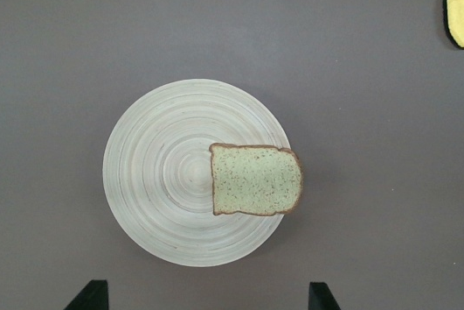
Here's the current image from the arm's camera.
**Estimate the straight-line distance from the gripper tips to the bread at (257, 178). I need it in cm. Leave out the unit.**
36.3

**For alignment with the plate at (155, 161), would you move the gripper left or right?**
left

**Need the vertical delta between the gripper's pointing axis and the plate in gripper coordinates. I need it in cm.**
2.6 up

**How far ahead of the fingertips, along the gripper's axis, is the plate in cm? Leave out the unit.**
39.1

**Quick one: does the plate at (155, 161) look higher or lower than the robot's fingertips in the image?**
higher

